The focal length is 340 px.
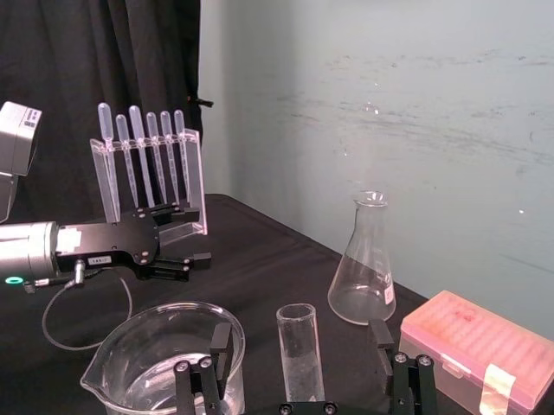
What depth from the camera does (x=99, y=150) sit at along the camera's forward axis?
482 millimetres

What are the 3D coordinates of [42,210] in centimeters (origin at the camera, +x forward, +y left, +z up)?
(107.8, 75.8, 0.8)

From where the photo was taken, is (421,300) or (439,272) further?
(439,272)

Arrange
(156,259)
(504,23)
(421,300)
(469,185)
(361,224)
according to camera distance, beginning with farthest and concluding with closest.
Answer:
(469,185), (504,23), (421,300), (361,224), (156,259)

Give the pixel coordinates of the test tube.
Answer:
(299, 348)

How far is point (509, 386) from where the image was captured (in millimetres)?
265

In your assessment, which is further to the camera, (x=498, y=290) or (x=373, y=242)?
(x=498, y=290)

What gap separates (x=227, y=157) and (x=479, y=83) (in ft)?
3.104

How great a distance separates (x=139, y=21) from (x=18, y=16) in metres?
0.399

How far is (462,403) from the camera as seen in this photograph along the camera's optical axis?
305 mm

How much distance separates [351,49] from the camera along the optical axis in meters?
0.770

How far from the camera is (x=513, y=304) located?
0.621 m

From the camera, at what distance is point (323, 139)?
90.8 cm

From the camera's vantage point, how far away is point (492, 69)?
561 mm

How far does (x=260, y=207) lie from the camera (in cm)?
124.7

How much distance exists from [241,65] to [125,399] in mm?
1094

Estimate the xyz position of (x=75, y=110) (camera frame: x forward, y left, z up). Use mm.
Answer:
(1009, 611, 308)

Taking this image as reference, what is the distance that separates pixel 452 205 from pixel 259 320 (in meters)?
0.465
